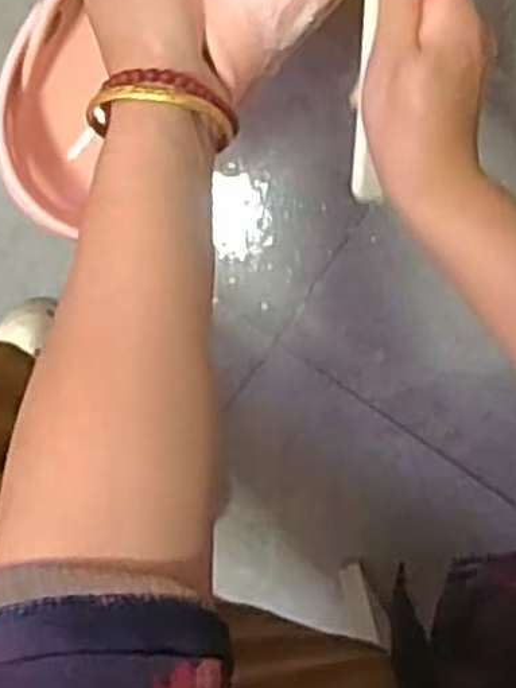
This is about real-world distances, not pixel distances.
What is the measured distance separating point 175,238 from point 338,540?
569 millimetres

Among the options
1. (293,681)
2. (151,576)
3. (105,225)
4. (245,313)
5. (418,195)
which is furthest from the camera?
(245,313)

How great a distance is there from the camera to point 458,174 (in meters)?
0.381

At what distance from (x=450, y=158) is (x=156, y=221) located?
0.130m

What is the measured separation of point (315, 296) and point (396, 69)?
44.2cm

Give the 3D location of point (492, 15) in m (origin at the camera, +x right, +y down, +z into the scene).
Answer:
(0.200, -0.279, 0.742)

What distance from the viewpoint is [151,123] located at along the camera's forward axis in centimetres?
34.8

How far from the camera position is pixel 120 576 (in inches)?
11.85

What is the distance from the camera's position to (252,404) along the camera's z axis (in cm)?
83.0

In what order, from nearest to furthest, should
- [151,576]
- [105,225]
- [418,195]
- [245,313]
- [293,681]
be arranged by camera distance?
[151,576] → [105,225] → [418,195] → [293,681] → [245,313]

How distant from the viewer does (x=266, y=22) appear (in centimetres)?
38.0

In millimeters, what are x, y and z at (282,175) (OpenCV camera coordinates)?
(21, -147, 780)

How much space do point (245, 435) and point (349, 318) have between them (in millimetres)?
142

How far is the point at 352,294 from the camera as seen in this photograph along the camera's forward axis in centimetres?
80.5

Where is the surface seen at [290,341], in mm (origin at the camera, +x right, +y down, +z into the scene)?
(29, -4, 818)

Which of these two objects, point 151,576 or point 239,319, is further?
point 239,319

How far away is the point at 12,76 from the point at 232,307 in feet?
1.397

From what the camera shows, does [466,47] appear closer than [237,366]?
Yes

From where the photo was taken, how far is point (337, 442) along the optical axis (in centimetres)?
84.3

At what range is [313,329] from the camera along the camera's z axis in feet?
2.675

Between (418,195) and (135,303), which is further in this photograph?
(418,195)

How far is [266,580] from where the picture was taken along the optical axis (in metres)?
0.859

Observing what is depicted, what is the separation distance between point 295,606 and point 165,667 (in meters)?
0.589
